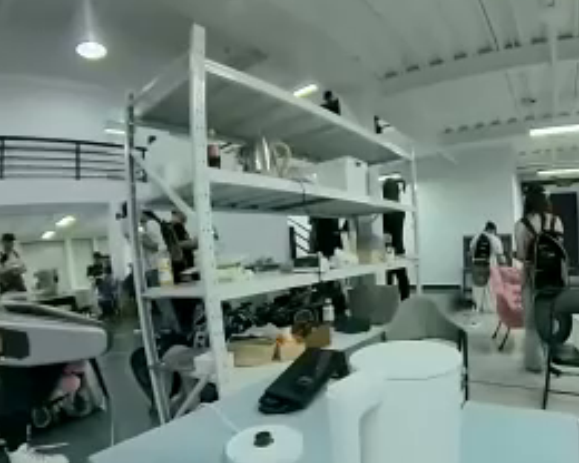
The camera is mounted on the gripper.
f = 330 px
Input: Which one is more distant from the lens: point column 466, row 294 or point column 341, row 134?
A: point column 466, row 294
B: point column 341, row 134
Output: A: point column 466, row 294
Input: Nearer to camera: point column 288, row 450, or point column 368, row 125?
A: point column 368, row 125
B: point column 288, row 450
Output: B: point column 288, row 450
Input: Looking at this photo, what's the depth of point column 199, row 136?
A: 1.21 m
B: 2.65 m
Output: A: 1.21 m
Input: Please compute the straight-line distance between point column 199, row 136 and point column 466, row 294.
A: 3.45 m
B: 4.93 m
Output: B: 4.93 m
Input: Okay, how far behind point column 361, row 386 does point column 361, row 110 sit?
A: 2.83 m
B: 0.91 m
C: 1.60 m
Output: A: 2.83 m
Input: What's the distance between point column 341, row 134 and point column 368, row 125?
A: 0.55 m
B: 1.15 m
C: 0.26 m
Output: B: 1.15 m
